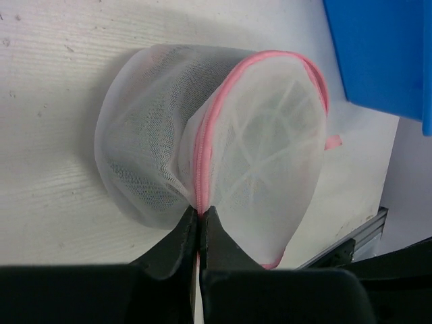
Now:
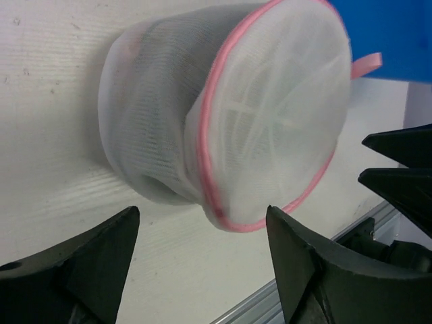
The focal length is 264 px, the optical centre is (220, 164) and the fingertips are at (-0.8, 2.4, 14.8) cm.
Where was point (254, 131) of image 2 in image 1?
[241, 177]
